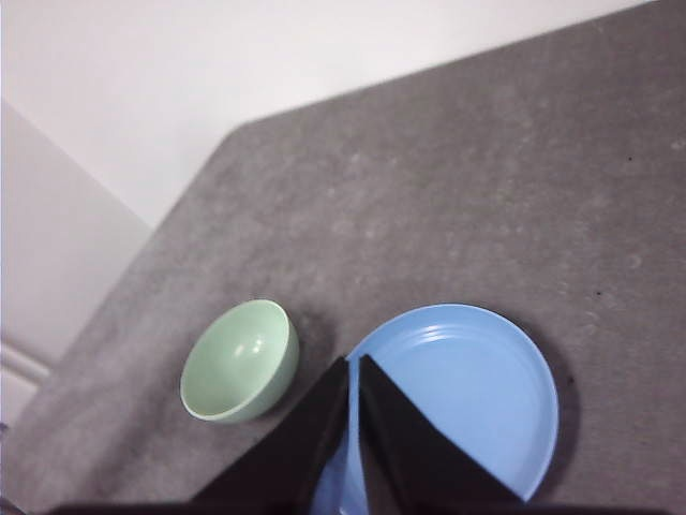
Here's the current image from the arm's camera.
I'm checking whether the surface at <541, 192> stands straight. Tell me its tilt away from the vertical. 90°.
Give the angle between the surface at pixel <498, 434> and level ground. 5°.
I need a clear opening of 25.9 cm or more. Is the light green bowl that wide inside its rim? Nope.
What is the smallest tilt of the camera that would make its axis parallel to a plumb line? 52°.
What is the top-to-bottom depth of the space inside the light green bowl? 5.2 cm.
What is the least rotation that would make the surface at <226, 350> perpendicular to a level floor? 34°.
